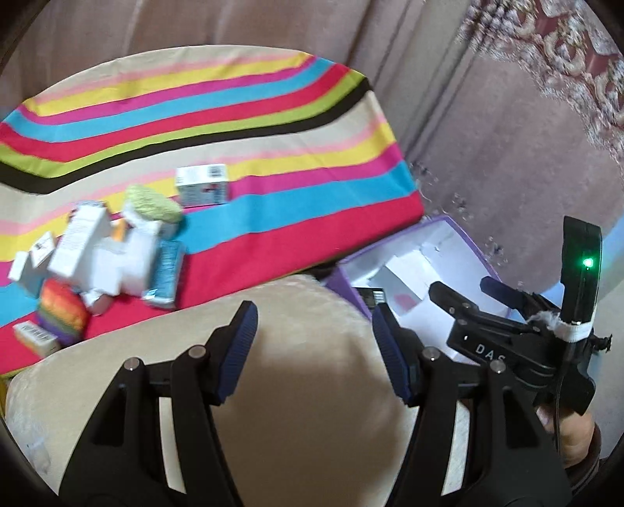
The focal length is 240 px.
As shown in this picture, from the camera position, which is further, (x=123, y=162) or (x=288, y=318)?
(x=123, y=162)

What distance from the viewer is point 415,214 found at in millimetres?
358

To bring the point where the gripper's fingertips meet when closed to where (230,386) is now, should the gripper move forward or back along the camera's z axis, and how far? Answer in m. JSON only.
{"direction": "back", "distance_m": 0.060}

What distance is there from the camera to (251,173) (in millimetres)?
316

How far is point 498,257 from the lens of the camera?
2.610ft

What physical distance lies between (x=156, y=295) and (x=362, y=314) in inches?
6.94

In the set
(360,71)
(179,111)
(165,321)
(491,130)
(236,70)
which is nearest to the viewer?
(165,321)

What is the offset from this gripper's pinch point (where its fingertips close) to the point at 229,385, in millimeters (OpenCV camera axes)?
(-30, 15, -60)

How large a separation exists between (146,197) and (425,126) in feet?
3.476

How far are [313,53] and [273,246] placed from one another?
62.0 centimetres

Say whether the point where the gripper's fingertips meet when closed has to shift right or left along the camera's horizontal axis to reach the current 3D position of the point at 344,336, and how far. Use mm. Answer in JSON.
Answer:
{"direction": "right", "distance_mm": 20}

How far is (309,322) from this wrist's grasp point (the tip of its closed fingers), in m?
0.035

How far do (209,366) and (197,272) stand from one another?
0.144 metres

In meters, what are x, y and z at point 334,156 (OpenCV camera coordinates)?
(0.035, -0.160, 0.414)

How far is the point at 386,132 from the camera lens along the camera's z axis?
414 millimetres

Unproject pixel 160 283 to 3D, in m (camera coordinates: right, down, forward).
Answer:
(-0.133, 0.033, 0.174)

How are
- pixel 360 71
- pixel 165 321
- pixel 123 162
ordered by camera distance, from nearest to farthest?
pixel 165 321 → pixel 123 162 → pixel 360 71

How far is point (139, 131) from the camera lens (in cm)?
34.1

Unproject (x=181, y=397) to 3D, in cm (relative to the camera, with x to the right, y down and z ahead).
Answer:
(-3.9, 4.4, 5.1)

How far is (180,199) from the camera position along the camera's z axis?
237mm

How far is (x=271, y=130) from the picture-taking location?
430mm

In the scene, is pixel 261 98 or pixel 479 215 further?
pixel 479 215

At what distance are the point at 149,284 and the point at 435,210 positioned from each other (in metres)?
1.115

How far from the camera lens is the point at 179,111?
1.330ft

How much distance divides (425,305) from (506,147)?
0.825m

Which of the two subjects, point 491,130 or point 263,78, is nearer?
point 263,78

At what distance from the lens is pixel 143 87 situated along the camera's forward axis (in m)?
0.365
